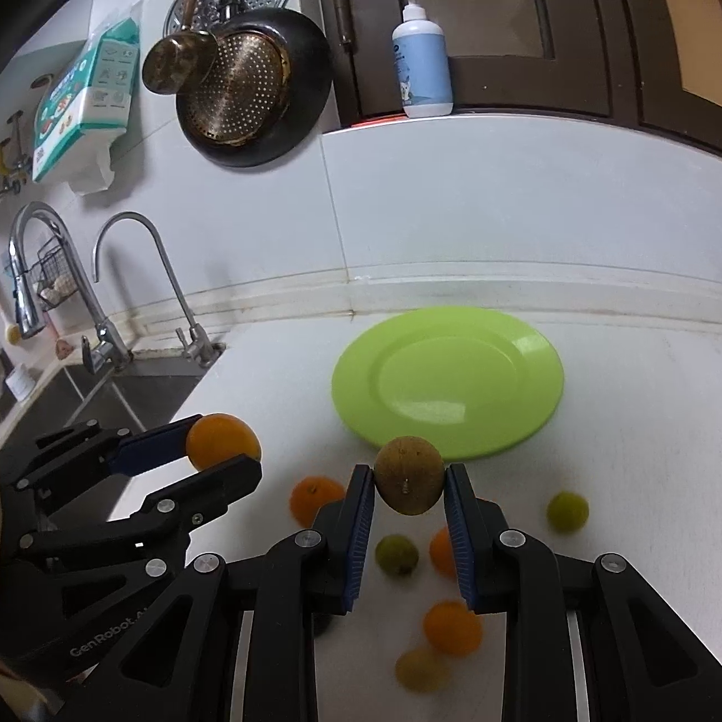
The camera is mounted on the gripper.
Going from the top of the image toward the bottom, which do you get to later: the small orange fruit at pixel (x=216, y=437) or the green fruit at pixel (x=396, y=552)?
The green fruit

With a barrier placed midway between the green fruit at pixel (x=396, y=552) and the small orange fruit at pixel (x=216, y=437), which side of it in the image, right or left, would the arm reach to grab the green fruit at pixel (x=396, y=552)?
Right

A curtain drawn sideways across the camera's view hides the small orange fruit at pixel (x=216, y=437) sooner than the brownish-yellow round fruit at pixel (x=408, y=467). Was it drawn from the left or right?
Left

